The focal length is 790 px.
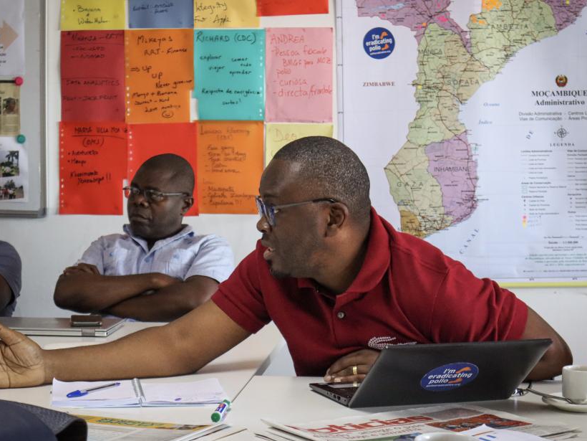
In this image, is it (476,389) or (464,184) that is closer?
(476,389)

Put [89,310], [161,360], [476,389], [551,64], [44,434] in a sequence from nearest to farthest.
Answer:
[44,434] → [476,389] → [161,360] → [89,310] → [551,64]

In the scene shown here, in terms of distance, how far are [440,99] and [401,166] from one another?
1.15 ft

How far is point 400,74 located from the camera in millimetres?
3581

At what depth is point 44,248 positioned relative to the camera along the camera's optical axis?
3807 mm

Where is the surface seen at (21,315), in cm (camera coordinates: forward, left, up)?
(387, 132, -46)

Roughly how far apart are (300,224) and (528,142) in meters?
2.10

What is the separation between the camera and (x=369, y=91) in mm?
3604

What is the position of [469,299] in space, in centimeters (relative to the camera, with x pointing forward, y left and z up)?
(172, -39, -17)

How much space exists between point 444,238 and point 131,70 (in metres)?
1.66

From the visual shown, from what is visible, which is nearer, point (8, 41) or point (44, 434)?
point (44, 434)

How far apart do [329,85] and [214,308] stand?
1908 millimetres

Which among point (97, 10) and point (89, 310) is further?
point (97, 10)

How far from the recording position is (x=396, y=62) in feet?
11.8

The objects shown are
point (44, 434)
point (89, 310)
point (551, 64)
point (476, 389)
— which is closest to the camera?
point (44, 434)

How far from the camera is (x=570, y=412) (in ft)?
4.86

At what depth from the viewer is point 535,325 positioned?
171cm

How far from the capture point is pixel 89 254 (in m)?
3.23

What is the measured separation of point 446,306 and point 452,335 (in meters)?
0.07

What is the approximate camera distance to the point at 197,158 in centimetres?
368

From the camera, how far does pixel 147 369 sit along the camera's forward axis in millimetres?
1850

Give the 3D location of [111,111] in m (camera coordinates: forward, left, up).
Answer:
(3.76, 0.86, 0.51)

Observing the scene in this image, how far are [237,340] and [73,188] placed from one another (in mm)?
2084
